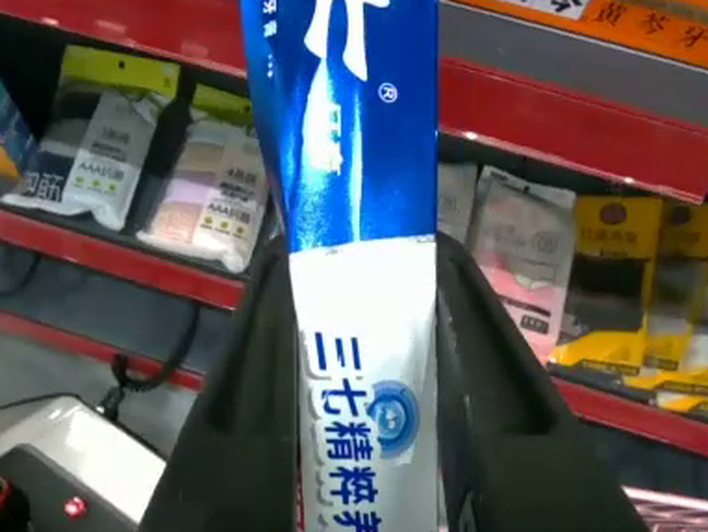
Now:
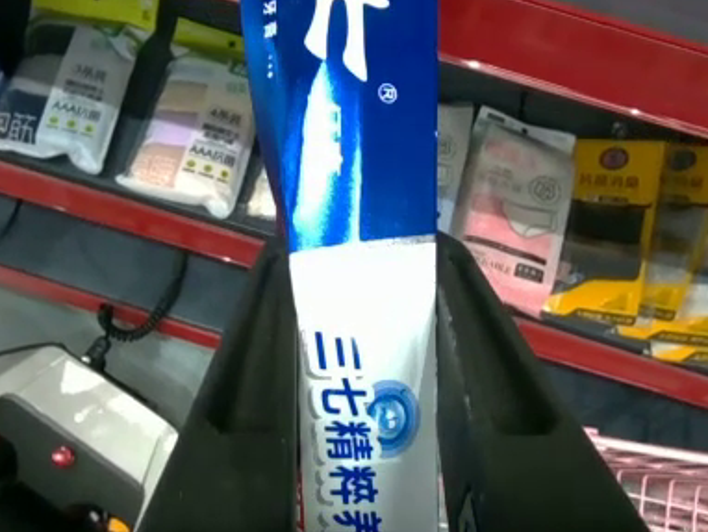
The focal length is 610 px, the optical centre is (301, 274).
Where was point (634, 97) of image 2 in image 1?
[624, 166]
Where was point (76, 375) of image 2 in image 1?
[90, 425]
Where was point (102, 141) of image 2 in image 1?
[125, 199]
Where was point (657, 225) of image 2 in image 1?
[656, 277]
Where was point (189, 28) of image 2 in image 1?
[208, 94]
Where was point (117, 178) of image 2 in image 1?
[138, 234]
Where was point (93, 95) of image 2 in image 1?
[117, 156]
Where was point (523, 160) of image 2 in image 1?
[526, 216]
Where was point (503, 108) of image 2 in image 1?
[505, 167]
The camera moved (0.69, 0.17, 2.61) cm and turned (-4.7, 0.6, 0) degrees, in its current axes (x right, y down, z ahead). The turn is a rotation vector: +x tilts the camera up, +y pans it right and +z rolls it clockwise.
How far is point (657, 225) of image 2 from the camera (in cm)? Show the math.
Match in image 1: (656, 277)
Lens distortion: small
Corrected for the turn = (656, 277) rotated by (4.7, -0.6, 0) degrees = (649, 227)
Disparity in x = 649 − 657 = -8 px, too small to triangulate
Depth ≈ 68.4 cm
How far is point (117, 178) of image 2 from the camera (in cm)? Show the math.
Match in image 1: (138, 234)
Lens distortion: small
Corrected for the turn = (138, 234) rotated by (4.7, -0.6, 0) degrees = (130, 183)
Disparity in x = 130 − 117 = 13 px
Pixels from centre = 130 − 301 = -171 px
Depth = (focal length × move right − pixels from centre × move ahead) / disparity = (610 × 0.69 − (-171) × 2.61) / 13 = (420.9 − (-446.31)) / 13 = 867.21 / 13 = 66.7 cm
